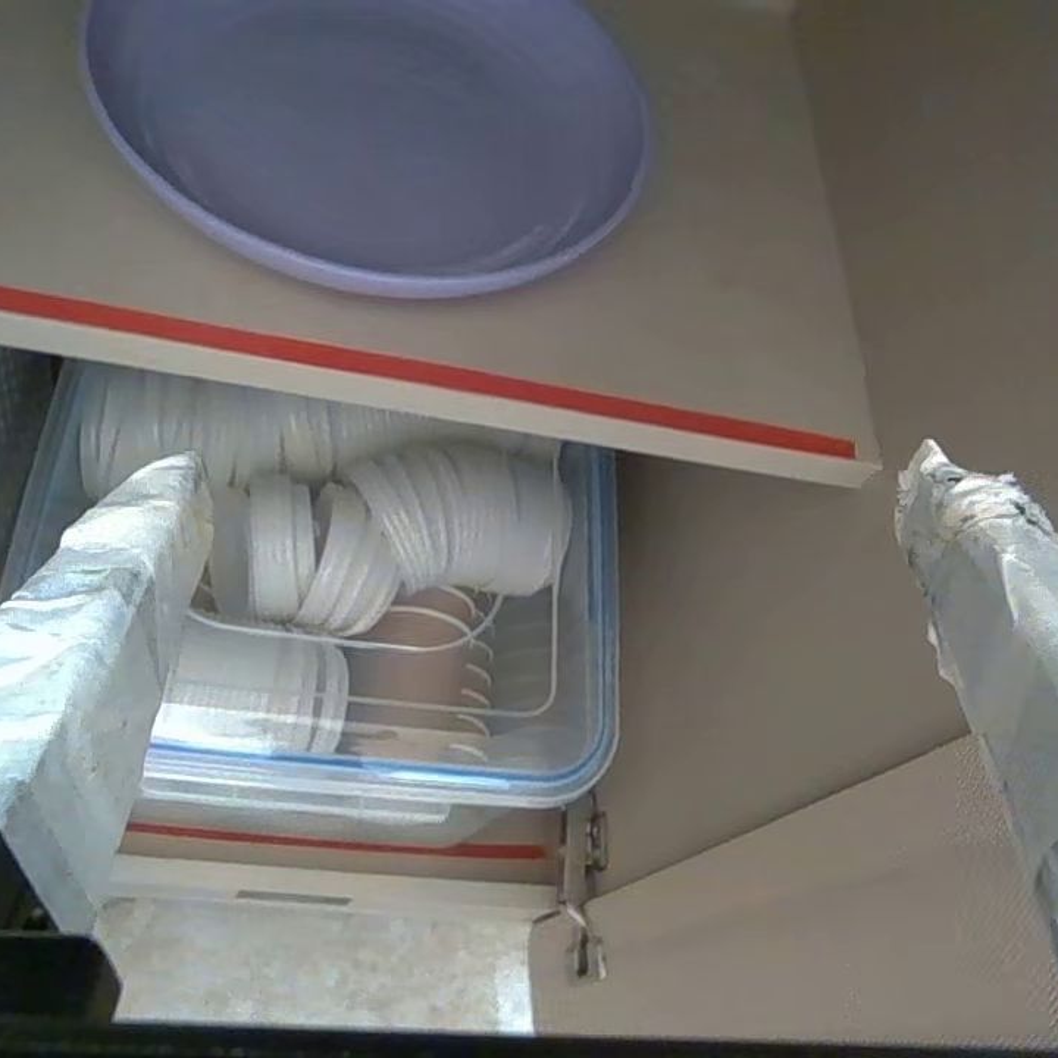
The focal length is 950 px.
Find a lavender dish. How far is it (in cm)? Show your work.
Position in the image: (366, 141)
Opposite edges: (119, 149), (651, 149)
Size in the image = 651 - 119 = 532 px
Real size ≈ 18.8 cm
Distance = focal length · real size / size in the image = 950 · 18.8 / 532 = 33.6 cm
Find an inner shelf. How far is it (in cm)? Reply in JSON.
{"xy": [722, 369], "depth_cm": 33.9}
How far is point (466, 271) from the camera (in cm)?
31.7
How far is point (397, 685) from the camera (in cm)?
49.2
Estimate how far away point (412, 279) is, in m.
0.299
